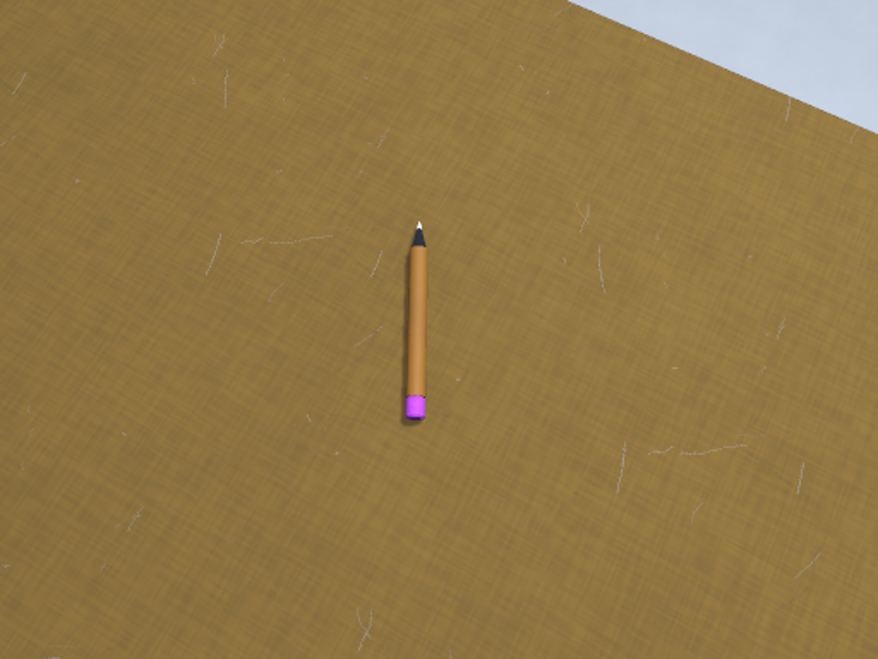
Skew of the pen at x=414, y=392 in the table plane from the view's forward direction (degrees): 1
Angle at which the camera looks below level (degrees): 71
